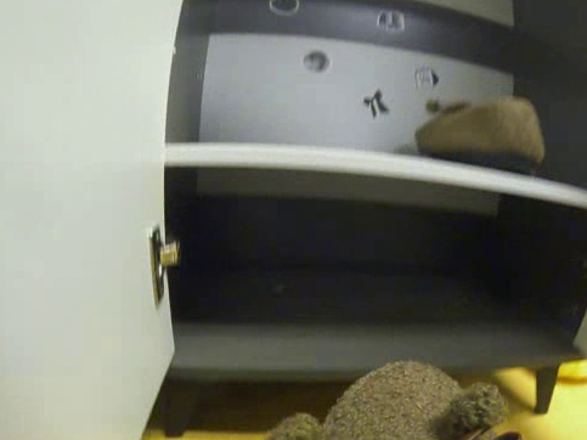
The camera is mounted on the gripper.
shallower of the open cabinet at (x=376, y=159) and pixel (x=113, y=243): Pixel (x=113, y=243).
shallower of pixel (x=235, y=175) and pixel (x=535, y=345): Pixel (x=535, y=345).
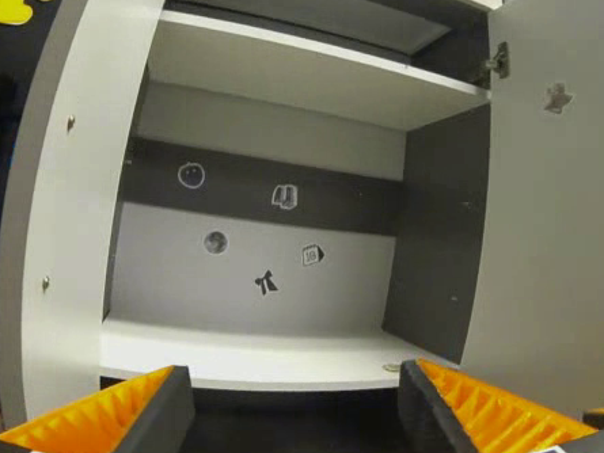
shallower of pixel (x=133, y=338) and the pale shoe cabinet at (x=295, y=213): Pixel (x=133, y=338).
shallower of pixel (x=38, y=273) and pixel (x=428, y=278): Pixel (x=38, y=273).
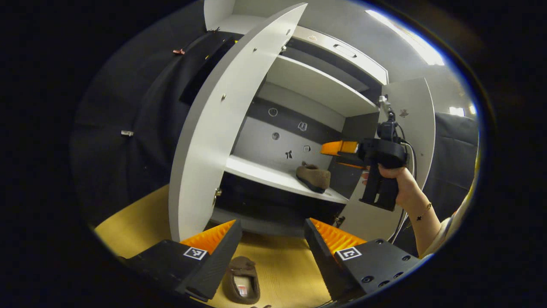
shallower of the shoe cabinet at (x=300, y=85) and pixel (x=313, y=222): Pixel (x=313, y=222).
shallower of pixel (x=360, y=231) and pixel (x=240, y=198): Pixel (x=360, y=231).
